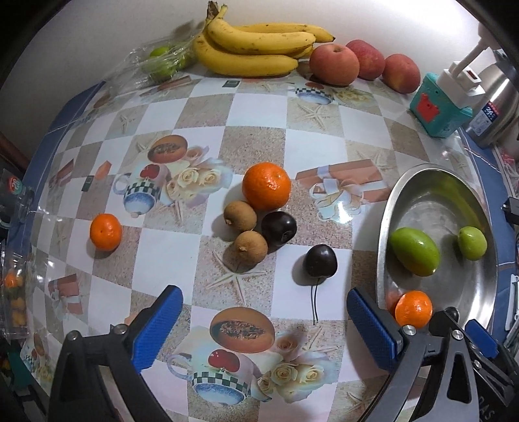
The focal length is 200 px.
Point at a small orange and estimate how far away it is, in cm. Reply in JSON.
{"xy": [265, 185], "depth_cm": 14.5}
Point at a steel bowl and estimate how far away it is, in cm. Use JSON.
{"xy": [429, 200], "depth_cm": 17.1}
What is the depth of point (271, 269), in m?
0.161
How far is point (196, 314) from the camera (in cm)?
15.1
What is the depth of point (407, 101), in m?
0.227
